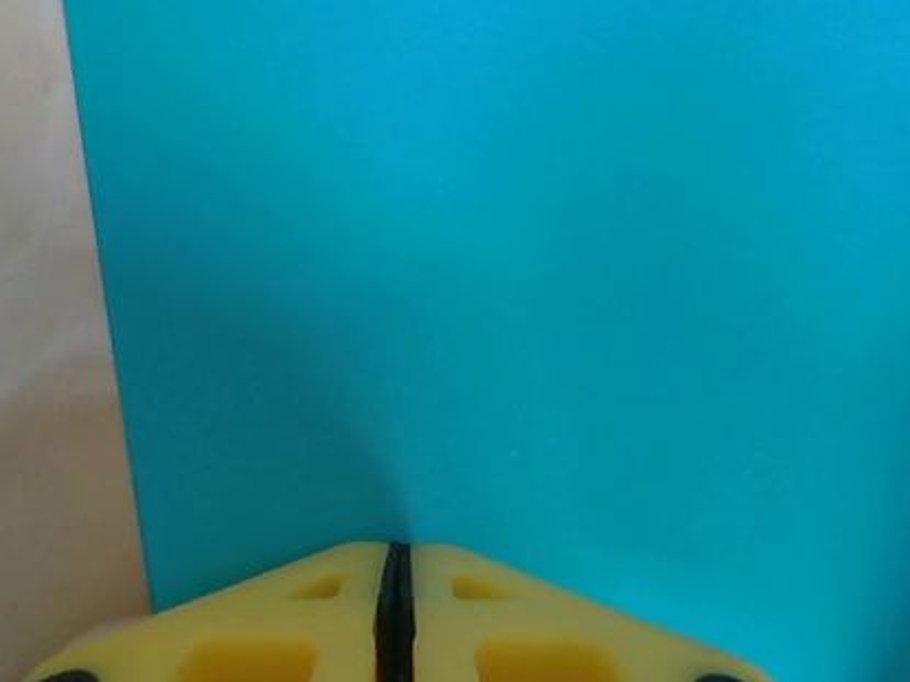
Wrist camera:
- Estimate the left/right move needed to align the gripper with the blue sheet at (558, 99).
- 1.7cm to the right or so.
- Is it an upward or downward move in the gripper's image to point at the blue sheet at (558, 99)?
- It's up.
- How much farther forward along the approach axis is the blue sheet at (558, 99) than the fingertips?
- Close to 2.1cm.
